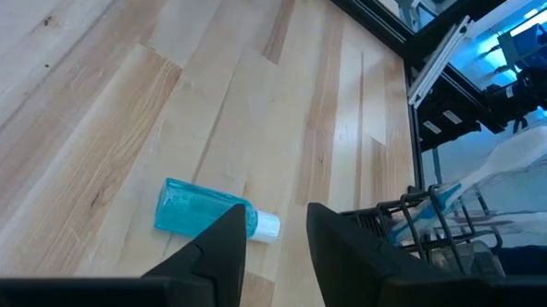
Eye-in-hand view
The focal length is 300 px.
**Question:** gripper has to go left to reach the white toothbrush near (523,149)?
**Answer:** No.

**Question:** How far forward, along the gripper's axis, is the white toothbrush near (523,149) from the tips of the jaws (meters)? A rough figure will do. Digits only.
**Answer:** 0.05

